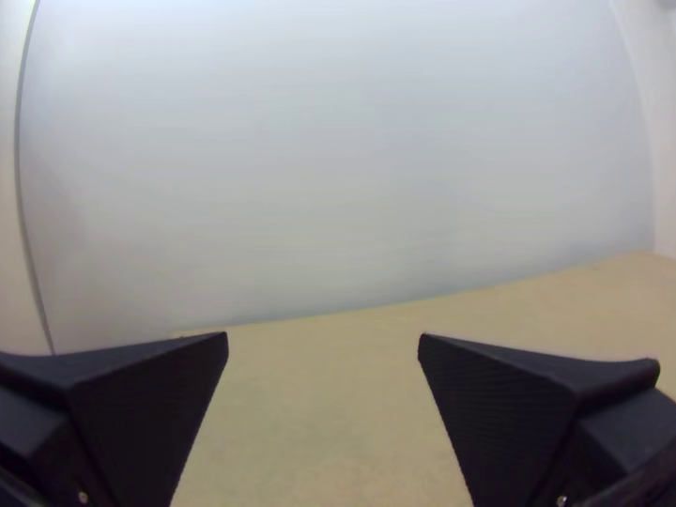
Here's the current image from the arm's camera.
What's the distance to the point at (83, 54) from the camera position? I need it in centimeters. 41.6
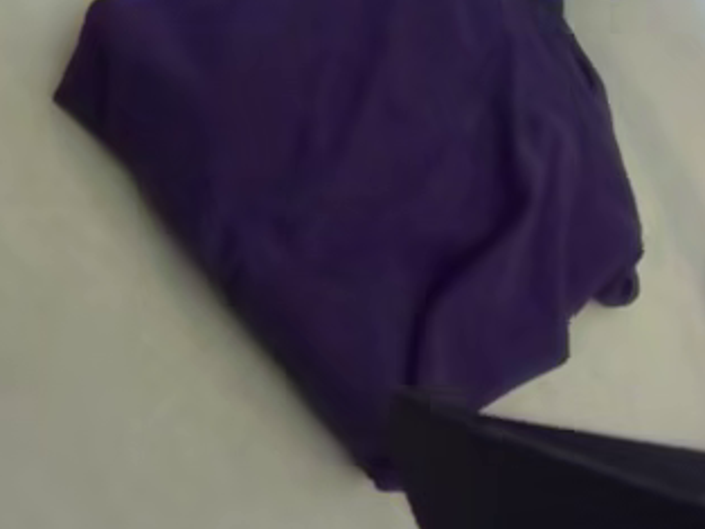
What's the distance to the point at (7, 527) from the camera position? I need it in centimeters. 20.9
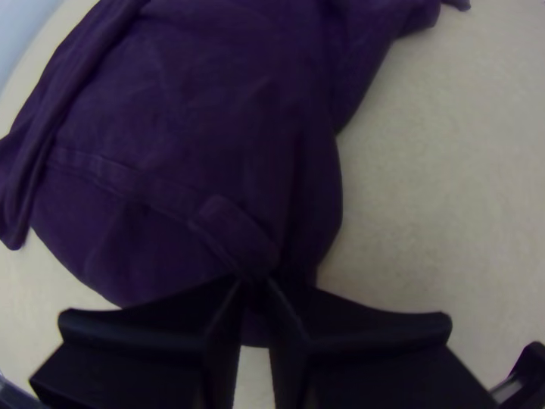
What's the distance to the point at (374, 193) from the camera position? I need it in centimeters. 12.1
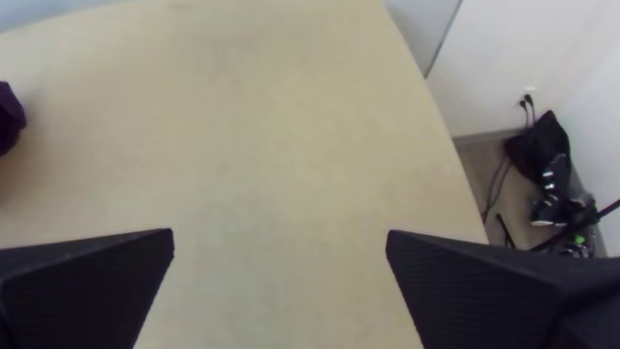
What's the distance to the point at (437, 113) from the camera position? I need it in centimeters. 39.4
